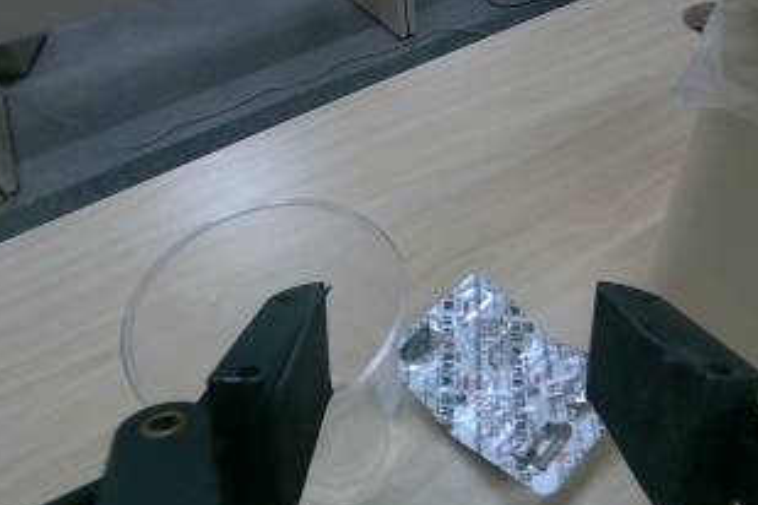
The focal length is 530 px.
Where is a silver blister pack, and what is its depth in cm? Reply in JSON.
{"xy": [504, 386], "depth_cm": 20.4}
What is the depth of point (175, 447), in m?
0.063
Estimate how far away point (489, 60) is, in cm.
35.3
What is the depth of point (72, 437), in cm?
21.5
